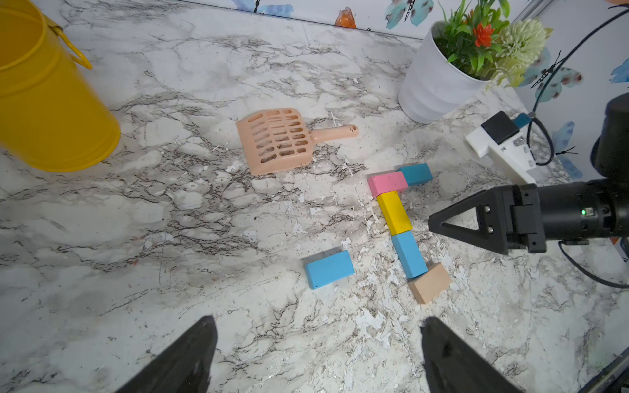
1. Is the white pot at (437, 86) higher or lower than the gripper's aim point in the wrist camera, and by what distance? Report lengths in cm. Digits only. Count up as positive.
+8.1
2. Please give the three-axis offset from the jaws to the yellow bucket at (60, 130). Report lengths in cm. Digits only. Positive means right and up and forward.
[-24.3, +5.0, +15.1]
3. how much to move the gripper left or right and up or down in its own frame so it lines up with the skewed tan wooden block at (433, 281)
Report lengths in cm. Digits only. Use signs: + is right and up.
[+15.9, -14.2]
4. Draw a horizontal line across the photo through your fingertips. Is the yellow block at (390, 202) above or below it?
above
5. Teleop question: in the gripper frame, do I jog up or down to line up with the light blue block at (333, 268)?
down
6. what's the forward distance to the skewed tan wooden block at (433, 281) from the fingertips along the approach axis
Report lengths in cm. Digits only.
16.1
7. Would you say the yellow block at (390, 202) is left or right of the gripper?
right
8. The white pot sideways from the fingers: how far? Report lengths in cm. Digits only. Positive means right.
+20.0
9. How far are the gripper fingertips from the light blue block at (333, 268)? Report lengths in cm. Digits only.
18.0
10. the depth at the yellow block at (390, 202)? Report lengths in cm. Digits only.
32.8
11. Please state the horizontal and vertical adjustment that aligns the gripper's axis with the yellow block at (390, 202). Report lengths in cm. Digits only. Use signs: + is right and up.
[+10.8, -6.3]
